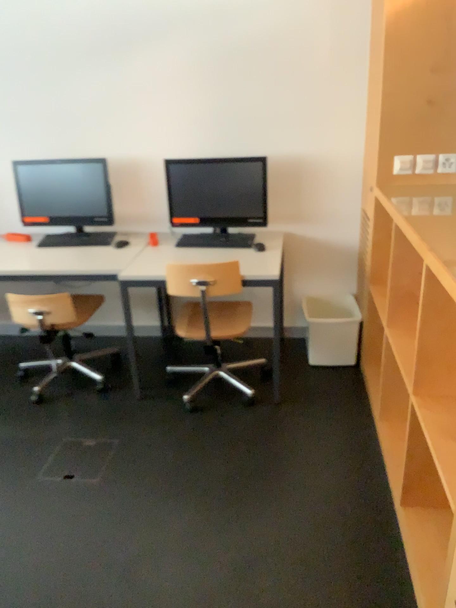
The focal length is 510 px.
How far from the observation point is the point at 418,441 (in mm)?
1861

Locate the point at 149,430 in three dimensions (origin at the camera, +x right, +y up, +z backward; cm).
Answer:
(-38, -66, -255)

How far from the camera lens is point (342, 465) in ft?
7.31

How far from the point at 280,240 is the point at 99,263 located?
0.99 metres

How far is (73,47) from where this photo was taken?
2.95 meters

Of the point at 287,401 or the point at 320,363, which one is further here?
the point at 320,363

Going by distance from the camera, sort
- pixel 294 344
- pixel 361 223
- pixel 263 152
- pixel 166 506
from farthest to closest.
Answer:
pixel 294 344 > pixel 263 152 > pixel 361 223 > pixel 166 506

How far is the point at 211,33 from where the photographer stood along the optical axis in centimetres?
280

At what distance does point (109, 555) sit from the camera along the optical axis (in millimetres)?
1860

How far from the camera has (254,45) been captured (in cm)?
281

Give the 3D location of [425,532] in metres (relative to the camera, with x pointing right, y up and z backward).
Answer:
(0.70, -0.83, -1.81)

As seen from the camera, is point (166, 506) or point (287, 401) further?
point (287, 401)

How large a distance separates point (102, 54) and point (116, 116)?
339 mm

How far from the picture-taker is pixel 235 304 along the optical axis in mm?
2832

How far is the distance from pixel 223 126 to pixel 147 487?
2020mm

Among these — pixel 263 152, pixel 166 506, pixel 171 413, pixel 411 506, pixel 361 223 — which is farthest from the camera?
pixel 263 152

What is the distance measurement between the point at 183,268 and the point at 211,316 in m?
0.44

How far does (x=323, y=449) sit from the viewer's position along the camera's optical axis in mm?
2336

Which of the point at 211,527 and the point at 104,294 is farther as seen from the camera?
the point at 104,294

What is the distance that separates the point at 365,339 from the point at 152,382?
4.12ft

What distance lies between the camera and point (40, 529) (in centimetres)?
198

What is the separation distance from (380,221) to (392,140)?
398mm

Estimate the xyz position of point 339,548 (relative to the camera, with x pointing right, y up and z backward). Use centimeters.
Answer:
(40, -90, -184)
